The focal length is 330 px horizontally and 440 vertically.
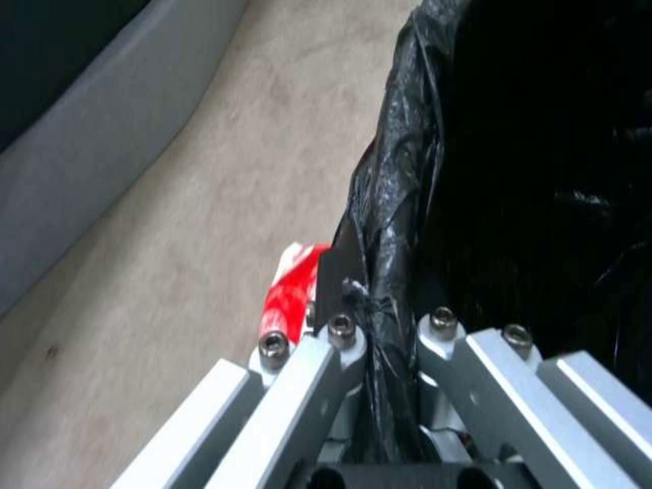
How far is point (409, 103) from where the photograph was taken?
131 millimetres

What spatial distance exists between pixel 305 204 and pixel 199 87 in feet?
1.31

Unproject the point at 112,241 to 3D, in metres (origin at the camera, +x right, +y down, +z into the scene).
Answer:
(-0.410, -0.010, 0.633)

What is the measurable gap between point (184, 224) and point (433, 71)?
1.903 feet

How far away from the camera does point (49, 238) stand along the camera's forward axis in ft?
1.94

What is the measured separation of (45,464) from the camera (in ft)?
1.48

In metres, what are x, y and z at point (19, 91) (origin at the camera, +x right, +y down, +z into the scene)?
(-0.435, -0.167, 0.467)

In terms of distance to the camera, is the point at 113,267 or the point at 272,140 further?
the point at 272,140

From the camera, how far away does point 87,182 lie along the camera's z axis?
611 millimetres

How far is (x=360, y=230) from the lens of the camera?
0.421 ft

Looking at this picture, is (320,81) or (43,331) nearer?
(43,331)

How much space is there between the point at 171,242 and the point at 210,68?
0.40 meters

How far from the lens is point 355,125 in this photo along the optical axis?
68.5 centimetres

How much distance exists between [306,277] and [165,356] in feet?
0.79

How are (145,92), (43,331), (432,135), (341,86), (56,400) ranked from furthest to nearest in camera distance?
(341,86)
(145,92)
(43,331)
(56,400)
(432,135)

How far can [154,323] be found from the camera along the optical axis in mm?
532

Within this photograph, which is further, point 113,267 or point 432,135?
point 113,267

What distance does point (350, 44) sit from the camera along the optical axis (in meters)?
0.84

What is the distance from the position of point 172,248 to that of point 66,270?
208 mm

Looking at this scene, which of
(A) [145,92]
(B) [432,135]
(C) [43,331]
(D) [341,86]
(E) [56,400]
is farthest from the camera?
(D) [341,86]

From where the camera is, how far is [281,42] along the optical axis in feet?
2.93

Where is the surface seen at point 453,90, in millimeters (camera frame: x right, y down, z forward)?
(56, -52, 147)

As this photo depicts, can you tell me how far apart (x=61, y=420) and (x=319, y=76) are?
688 mm
